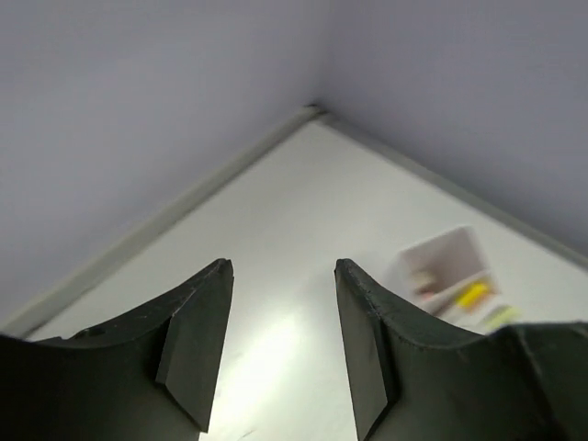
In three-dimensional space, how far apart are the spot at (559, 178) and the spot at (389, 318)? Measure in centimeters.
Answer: 58.0 centimeters.
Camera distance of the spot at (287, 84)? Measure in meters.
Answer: 0.633 meters.
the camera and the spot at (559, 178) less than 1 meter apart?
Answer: Yes.
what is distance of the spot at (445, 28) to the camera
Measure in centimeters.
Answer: 49.7 centimeters.
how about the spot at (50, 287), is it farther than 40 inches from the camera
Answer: No.
